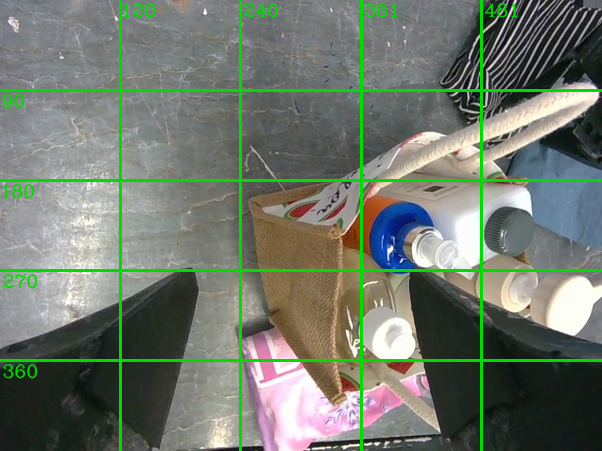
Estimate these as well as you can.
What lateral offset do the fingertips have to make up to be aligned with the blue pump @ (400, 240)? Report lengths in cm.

right by 7.0

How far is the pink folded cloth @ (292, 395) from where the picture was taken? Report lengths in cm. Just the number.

37.1

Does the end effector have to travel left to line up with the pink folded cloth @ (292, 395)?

Yes

